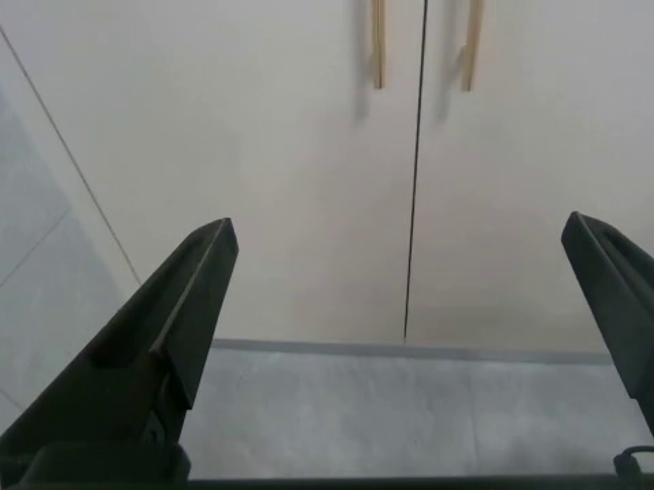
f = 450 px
Estimate how far from the lens the double cabinet doors seen at x=410, y=177 is. Round it. Tell me briefly.
Somewhere near 18 inches.
Check whether the distance from the camera to the surface at x=29, y=116 is below 14 inches. Write 1 for yes and 0 for no.
0
Between the surface at x=259, y=120 and the surface at x=582, y=377, which is at greater depth? Tell me briefly.
Probably the surface at x=582, y=377.
Please report the distance between the lens and the surface at x=435, y=149. Round it. Tell me briefly.
Somewhere near 17 inches.
ok so the surface at x=181, y=30 and the surface at x=357, y=308, which one is further away from the camera in this shot
Tell me briefly.
The surface at x=357, y=308, it's more distant.
What's the z-distance of the surface at x=11, y=315 from the camera? Round it. Tell me briefly.
Looks like 20 inches.
How far is the double cabinet doors seen at x=410, y=177 located from the surface at x=29, y=116? Round it. Tell me briefly.
My estimate is 15 inches.
